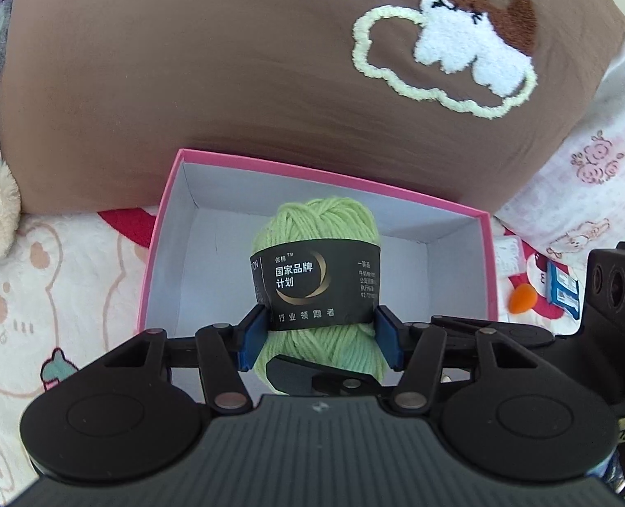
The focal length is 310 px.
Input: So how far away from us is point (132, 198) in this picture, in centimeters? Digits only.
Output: 25.5
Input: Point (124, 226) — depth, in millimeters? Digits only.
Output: 276
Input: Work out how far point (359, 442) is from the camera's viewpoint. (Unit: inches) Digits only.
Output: 1.9
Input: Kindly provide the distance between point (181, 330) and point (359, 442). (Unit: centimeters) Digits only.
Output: 26.3
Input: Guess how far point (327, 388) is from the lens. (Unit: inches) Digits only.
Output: 4.7
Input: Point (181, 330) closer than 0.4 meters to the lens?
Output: yes
